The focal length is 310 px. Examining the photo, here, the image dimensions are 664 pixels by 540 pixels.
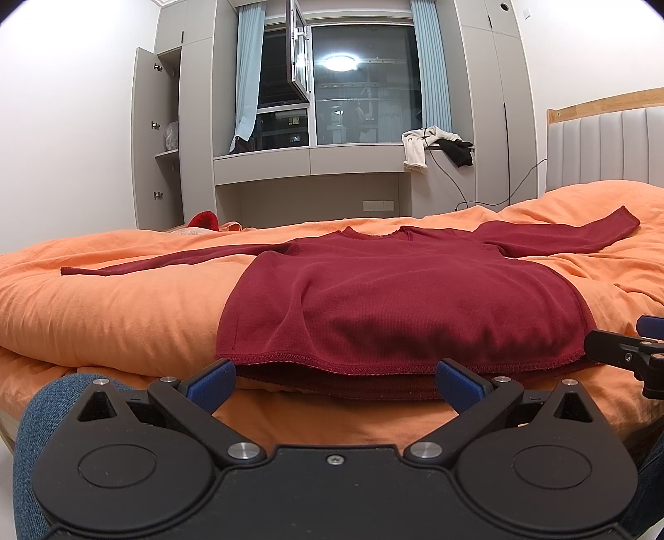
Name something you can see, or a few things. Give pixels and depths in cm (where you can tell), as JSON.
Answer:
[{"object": "open cabinet", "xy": [158, 137], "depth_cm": 194.5}, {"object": "padded headboard", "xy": [606, 146]}, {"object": "orange bedcover", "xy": [104, 312], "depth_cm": 26.6}]

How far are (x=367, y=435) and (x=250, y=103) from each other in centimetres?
260.8

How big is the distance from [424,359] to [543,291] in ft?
0.496

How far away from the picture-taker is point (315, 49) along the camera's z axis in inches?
91.68

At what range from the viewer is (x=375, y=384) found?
25.2 cm

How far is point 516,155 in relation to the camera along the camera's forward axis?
1.867 meters

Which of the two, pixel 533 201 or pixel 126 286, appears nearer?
pixel 126 286

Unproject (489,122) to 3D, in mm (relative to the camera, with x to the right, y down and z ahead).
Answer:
(1067, -1186, 1813)

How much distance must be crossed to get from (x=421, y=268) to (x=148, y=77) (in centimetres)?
259.8

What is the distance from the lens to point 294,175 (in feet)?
6.544

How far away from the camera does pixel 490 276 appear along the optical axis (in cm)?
30.5

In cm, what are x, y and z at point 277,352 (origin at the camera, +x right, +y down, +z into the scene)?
(-4.8, 4.8, 23.3)

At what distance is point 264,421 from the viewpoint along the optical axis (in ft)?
0.850

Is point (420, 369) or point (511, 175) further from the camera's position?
point (511, 175)

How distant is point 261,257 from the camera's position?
1.185 ft

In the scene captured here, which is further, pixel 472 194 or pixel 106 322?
pixel 472 194

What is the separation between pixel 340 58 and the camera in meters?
2.380

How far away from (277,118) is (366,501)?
2.999 m
